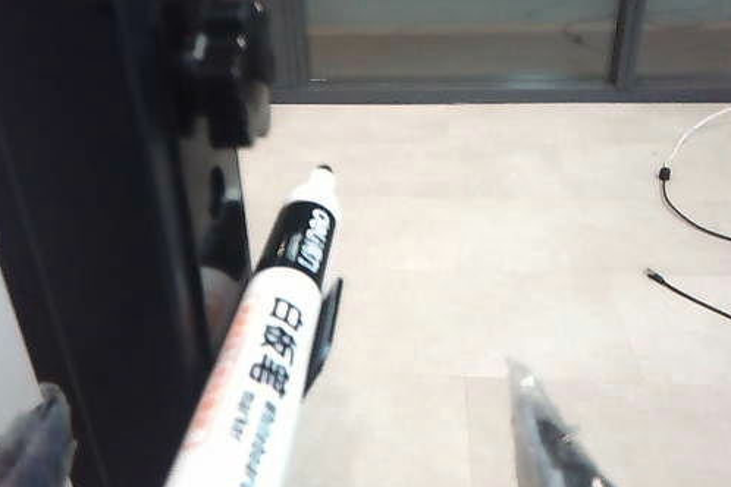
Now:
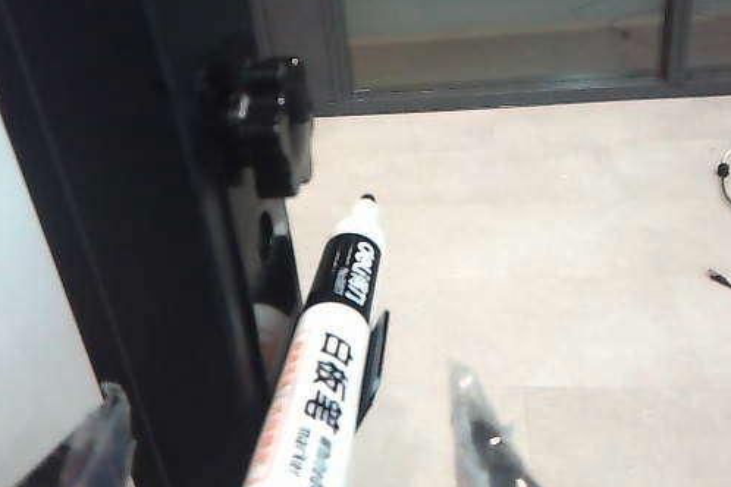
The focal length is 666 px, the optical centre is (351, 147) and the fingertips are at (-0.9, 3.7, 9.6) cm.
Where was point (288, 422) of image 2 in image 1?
[231, 385]
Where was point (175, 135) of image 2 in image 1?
[123, 71]
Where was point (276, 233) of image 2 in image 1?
[228, 197]
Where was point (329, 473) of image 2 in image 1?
[272, 438]
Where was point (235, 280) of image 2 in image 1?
[181, 238]
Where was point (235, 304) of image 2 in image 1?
[180, 263]
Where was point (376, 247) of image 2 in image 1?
[331, 216]
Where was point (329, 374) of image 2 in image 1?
[277, 339]
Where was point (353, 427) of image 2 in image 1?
[300, 393]
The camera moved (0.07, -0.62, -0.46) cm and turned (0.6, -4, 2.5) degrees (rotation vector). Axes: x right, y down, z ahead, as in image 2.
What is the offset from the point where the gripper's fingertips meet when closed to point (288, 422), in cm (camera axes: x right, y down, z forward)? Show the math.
In image 1: (231, 385)
Lens distortion: small
Corrected for the turn = (231, 385) rotated by (-0.6, 4, -2.5) degrees = (289, 395)
Parallax in y = 395 - 422 = -27 px
Pixels from centre = 395 - 147 = 248 px
Depth = (focal length × move down - pixels from centre × move ahead) / parallax = (666 × (-0.62) - 248 × (-0.46)) / (-27) = (-412.92 - (-114.08)) / (-27) = -298.84 / (-27) = 11.1 cm
Right of the camera = (x - centre x) × depth / focal length = (288 - 351) × 11.1 / 666 = -1.0 cm
Down from the camera = (y - centre y) × depth / focal length = (422 - 147) × 11.1 / 666 = 4.6 cm
Offset = (right, down, depth) - fingertips = (-1.0, 4.6, 11.1) - (-0.9, 3.7, 9.6) = (-0.1, 0.9, 1.5) cm
Between the fingers? maybe
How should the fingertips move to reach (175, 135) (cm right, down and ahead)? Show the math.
In image 1: (123, 71)
Lens distortion: small
Corrected for the turn = (123, 71) rotated by (-0.6, 4, -2.5) degrees = (171, 88)
Parallax in y = 88 - 135 = -47 px
Pixels from centre = 88 - 147 = -59 px
Depth = (focal length × move down - pixels from centre × move ahead) / parallax = (666 × (-0.62) - (-59) × (-0.46)) / (-47) = (-412.92 - 27.14) / (-47) = -440.06 / (-47) = 9.4 cm
Right of the camera = (x - centre x) × depth / focal length = (175 - 351) × 9.4 / 666 = -2.5 cm
Down from the camera = (y - centre y) × depth / focal length = (135 - 147) × 9.4 / 666 = -0.2 cm
Offset = (right, down, depth) - fingertips = (-2.5, -0.2, 9.4) - (-0.9, 3.7, 9.6) = (-1.6, -3.9, -0.2) cm
Between the fingers? no
